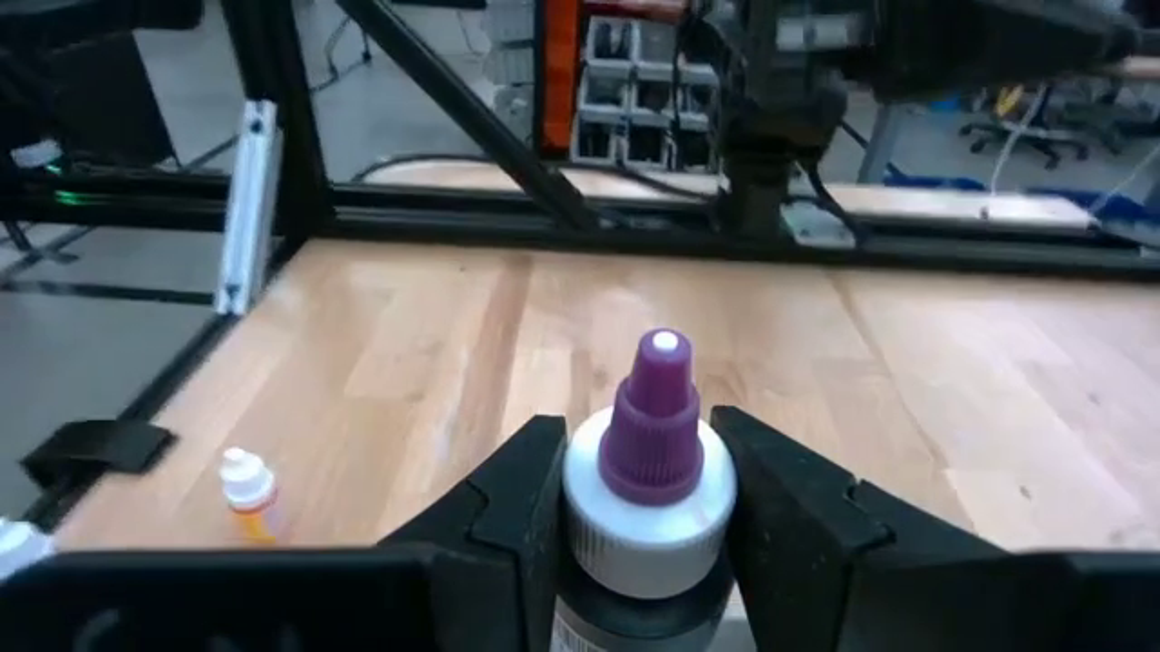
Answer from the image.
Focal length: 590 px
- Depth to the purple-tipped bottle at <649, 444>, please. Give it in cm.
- 7.9 centimetres, roughly.
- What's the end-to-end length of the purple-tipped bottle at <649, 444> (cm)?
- Estimated 2.4 centimetres.
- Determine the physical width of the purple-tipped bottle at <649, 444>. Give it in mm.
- Around 12 millimetres across.
